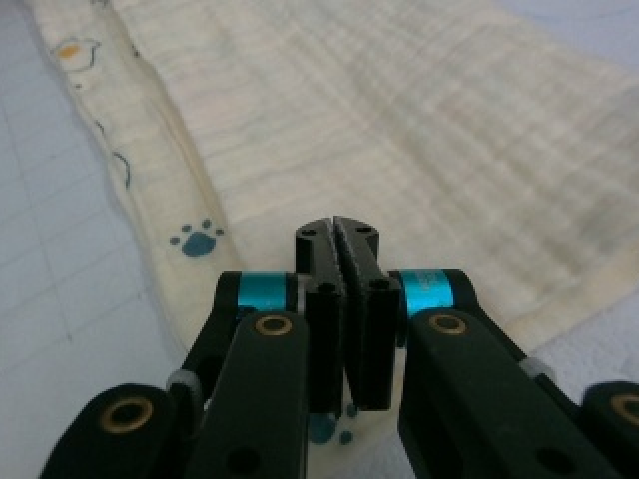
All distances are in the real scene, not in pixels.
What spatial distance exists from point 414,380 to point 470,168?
0.093 meters

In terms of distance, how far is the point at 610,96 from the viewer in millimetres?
153

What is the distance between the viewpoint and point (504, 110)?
0.506 feet

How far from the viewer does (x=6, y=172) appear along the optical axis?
0.166 metres

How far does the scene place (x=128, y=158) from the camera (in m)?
0.162

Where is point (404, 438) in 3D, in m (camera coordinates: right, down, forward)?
(0.014, 0.034, 0.075)

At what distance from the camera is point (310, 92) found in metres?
0.169

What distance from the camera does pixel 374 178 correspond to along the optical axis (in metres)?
0.145

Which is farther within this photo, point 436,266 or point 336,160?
point 336,160

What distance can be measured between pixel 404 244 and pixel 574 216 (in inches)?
1.93

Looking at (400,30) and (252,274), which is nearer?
(252,274)

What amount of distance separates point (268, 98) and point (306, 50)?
0.101 ft

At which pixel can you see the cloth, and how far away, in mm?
(422, 128), 154 mm

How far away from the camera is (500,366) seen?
6.0 centimetres

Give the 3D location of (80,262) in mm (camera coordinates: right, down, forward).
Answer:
(-80, 8, 140)

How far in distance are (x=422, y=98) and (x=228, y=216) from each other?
0.271ft

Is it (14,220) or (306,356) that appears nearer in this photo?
(306,356)

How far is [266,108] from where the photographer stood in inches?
6.58
